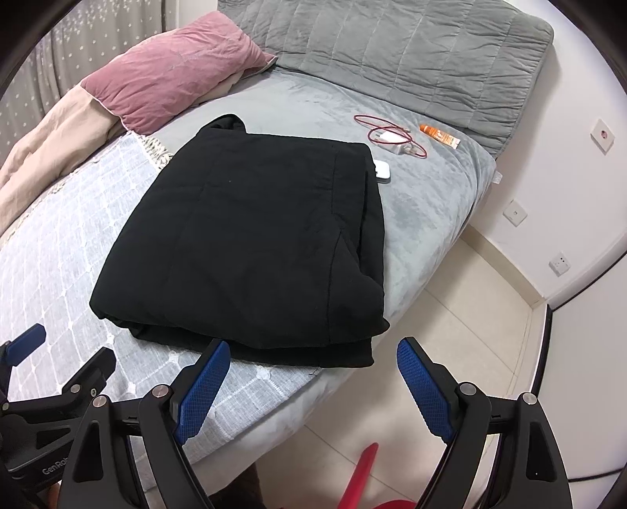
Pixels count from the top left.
How much farther than the surface at (216, 194) is the surface at (158, 143) from the camera? Answer in inches. Just the number.
7.2
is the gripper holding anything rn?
No, nothing between the jaws
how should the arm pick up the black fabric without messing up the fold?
Grip all the layers together, lift slowly
Depth estimate for the surface at (238, 326), please. Answer in inches. Just the number.
8.2
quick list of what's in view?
A bed with a folded black cloth, a pink pillow, a grey headboard, a red cord, an orange tube, wall sockets and black gripper arms with blue pads.
